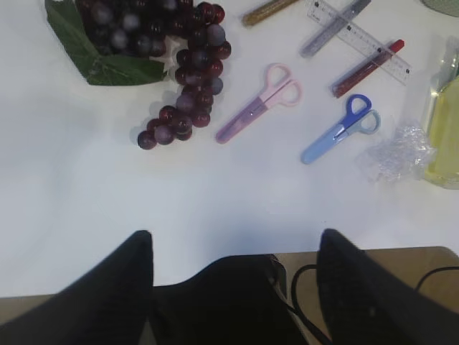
tool tip to the grape at [145, 140] along axis:
20.6 cm
tool tip to the green leaf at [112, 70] along axis:
21.6 cm
finger alignment to the green leaf:
Left 10.6 cm, up 3.5 cm
the grape at [145, 140] lateral position vs fingertips:
Left 8.0 cm
